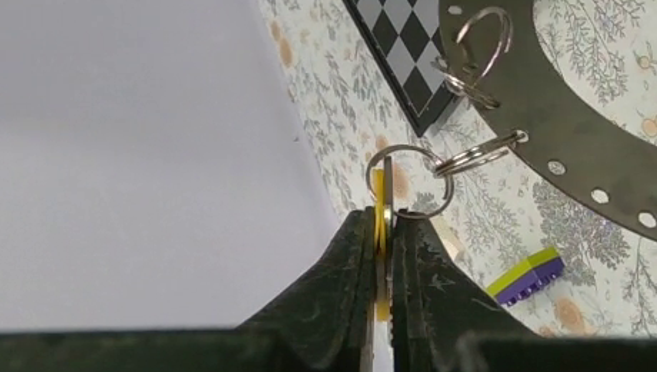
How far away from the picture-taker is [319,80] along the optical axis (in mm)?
792

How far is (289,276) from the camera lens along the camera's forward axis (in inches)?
32.63

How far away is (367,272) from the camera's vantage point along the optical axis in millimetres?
103

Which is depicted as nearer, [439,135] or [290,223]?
[439,135]

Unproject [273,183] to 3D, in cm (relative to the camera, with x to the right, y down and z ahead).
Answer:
(-7.3, -0.4, 86.4)

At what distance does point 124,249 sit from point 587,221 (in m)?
0.546

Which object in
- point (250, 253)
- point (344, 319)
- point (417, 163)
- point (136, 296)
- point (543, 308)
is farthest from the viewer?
point (250, 253)

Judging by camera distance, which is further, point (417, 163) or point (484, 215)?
point (417, 163)

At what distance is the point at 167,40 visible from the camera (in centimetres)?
88.2

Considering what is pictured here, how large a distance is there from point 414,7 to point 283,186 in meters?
0.389

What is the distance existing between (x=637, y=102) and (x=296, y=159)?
56.3 cm

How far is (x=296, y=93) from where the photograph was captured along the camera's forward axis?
869 millimetres

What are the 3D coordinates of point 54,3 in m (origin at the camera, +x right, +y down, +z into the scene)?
(-0.359, -0.243, 0.845)

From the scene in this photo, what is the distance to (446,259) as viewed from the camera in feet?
0.352

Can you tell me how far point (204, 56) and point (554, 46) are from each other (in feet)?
1.895

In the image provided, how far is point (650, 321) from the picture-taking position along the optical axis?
418 millimetres

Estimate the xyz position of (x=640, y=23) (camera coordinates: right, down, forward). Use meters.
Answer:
(0.199, -0.103, 0.365)

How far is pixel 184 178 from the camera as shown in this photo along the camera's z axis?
0.826 meters

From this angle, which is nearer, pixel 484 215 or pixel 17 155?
pixel 484 215

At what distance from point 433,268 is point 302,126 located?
30.86 inches

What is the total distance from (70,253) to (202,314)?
0.165m

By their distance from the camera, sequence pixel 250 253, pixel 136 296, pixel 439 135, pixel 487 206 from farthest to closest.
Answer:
pixel 250 253
pixel 136 296
pixel 439 135
pixel 487 206

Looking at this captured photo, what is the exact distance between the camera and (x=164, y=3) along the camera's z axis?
0.900 meters
